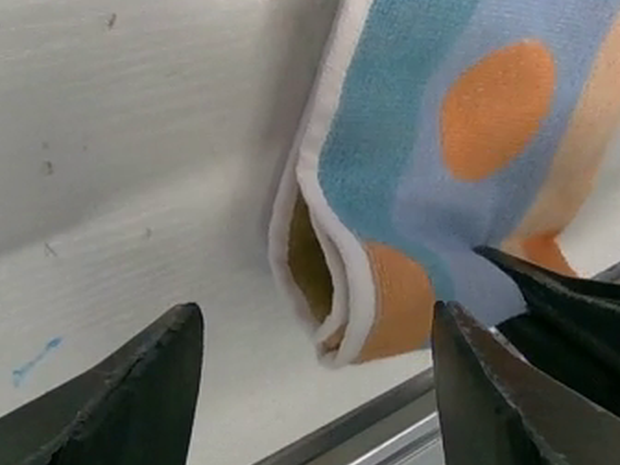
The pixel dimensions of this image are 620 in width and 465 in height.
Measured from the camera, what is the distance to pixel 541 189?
0.794 ft

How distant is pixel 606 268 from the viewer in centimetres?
32.3

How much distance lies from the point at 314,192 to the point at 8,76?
75 millimetres

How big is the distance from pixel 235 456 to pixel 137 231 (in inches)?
3.94

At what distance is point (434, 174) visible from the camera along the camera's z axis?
0.209 meters

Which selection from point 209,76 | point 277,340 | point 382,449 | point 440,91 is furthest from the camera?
point 382,449

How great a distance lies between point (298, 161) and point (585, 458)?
124 mm

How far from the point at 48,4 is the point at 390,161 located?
9.5cm

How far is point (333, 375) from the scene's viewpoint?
255 mm

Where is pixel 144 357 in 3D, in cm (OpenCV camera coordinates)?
(-2.5, 1.9, 11.2)

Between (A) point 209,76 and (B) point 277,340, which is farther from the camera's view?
(B) point 277,340

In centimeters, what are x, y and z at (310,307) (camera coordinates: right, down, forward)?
(0.1, 2.0, 19.9)

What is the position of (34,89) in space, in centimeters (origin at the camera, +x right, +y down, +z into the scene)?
(-5.8, -3.0, 15.4)

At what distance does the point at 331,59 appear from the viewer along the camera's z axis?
0.175 metres

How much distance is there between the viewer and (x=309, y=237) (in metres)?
0.199

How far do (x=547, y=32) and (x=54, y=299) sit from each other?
153mm

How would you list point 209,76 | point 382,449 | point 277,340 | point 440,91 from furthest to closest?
point 382,449, point 277,340, point 440,91, point 209,76

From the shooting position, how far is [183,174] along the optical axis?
0.600 ft

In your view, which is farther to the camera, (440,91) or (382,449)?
(382,449)

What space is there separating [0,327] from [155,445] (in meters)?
0.084

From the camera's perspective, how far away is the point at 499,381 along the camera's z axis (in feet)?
0.321

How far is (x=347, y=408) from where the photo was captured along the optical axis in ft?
0.884

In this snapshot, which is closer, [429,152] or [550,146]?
[429,152]
